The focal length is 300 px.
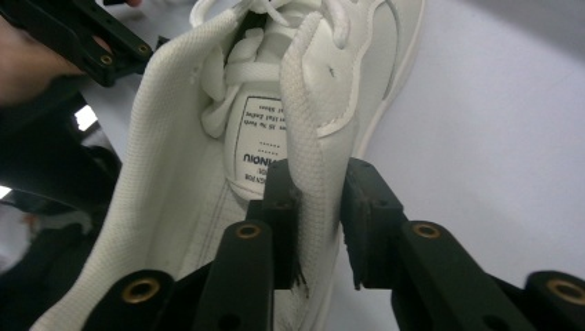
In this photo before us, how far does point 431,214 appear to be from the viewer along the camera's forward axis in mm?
153

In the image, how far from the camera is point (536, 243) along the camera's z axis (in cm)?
13.9

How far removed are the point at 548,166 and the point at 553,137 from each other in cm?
1.7

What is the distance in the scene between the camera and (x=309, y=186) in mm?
84

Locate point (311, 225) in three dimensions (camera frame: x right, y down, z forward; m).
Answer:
(0.005, 0.017, 0.084)

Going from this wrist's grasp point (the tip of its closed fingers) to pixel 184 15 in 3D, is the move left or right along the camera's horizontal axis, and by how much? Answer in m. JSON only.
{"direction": "left", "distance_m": 0.098}

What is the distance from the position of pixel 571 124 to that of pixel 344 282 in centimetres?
14.2

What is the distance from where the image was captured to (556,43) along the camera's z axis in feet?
0.558

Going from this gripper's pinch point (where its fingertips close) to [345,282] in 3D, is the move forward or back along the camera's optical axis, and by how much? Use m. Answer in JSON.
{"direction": "forward", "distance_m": 0.039}

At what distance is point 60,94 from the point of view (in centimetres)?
24.5

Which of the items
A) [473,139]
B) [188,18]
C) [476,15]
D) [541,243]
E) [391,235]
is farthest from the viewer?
[188,18]

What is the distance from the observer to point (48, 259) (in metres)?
0.253

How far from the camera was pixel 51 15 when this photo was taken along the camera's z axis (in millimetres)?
155

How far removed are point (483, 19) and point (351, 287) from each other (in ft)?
0.590

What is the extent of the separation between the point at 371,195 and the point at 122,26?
176 millimetres

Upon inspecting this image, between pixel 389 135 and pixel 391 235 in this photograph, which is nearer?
pixel 391 235

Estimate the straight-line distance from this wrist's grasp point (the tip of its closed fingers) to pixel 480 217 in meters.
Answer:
0.094

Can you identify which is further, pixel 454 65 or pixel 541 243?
pixel 454 65

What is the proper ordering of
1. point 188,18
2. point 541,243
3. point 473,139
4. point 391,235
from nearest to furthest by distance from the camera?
point 391,235 < point 541,243 < point 473,139 < point 188,18

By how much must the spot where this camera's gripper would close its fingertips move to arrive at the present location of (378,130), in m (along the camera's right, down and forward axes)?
(0.042, -0.027, 0.063)

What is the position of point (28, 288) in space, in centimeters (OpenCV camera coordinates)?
(-20.8, 9.8, 23.5)

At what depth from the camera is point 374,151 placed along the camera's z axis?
0.171 metres

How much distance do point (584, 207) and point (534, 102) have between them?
0.058m

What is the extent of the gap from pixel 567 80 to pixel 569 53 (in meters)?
0.018

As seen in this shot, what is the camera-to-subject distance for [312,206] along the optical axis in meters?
0.084

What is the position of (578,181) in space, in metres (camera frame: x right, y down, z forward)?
(0.139, 0.008, 0.144)

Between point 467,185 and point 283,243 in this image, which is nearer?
point 283,243
